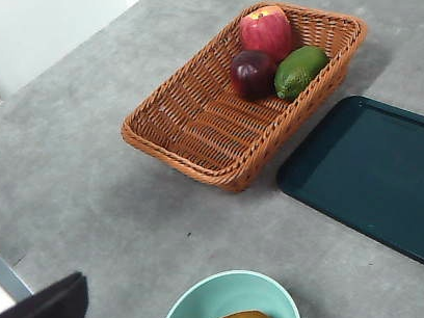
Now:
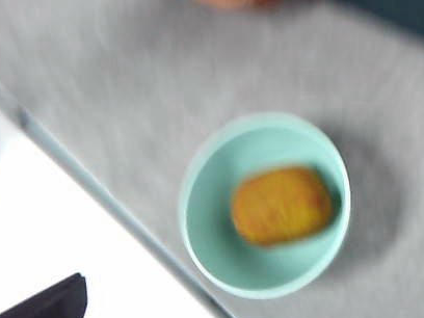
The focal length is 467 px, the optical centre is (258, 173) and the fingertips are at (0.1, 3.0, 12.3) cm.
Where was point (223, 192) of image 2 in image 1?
out of view
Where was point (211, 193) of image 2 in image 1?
out of view
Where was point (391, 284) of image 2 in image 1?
out of view
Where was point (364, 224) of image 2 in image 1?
out of view
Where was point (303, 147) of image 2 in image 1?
[264, 297]
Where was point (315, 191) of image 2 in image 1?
out of view
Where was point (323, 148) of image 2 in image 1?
[281, 297]
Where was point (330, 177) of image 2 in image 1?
out of view
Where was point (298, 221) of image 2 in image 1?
out of view
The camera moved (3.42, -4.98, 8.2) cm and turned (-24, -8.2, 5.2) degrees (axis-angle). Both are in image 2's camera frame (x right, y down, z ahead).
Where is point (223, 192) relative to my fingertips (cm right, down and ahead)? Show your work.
In image 1: out of view, so can't triangulate
Depth ≈ 34.7 cm
Right of the camera = (x - centre x) × depth / focal length = (223 - 258) × 34.7 / 467 = -2.6 cm
Down from the camera = (y - centre y) × depth / focal length = (192 - 173) × 34.7 / 467 = 1.4 cm
Offset = (right, down, depth) - fingertips = (-2.6, 1.4, 34.7) - (0.1, 3.0, 12.3) = (-2.7, -1.6, 22.4) cm
Between the fingers? no
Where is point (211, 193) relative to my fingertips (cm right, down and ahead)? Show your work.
In image 1: out of view, so can't triangulate
Depth ≈ 34.1 cm
Right of the camera = (x - centre x) × depth / focal length = (211 - 258) × 34.1 / 467 = -3.4 cm
Down from the camera = (y - centre y) × depth / focal length = (193 - 173) × 34.1 / 467 = 1.5 cm
Offset = (right, down, depth) - fingertips = (-3.4, 1.5, 34.1) - (0.1, 3.0, 12.3) = (-3.5, -1.5, 21.8) cm
Between the fingers? no
